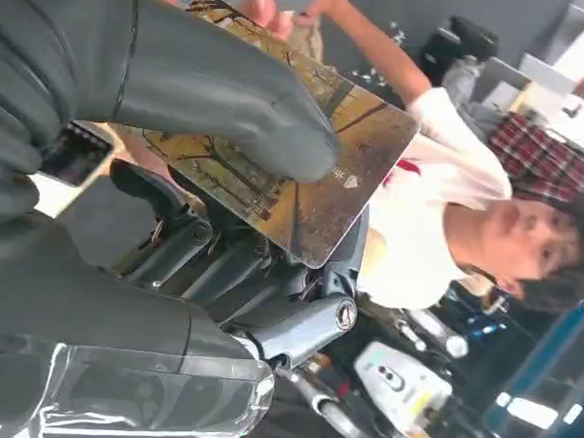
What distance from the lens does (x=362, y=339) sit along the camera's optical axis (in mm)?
1867

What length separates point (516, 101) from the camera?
253.8cm

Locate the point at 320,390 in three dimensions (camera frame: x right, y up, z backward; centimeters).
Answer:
(13.1, -78.1, -190.2)

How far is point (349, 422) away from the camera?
1.814 metres

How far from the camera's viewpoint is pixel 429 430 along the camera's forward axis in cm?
171.4

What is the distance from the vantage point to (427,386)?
67.89 inches

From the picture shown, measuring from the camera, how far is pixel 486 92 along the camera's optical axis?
2.592 metres

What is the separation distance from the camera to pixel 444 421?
1739mm

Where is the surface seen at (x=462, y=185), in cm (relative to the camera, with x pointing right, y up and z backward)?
(33.6, 6.7, -80.5)

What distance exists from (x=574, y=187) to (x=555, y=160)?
0.163 meters

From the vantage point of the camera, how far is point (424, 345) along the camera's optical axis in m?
1.845
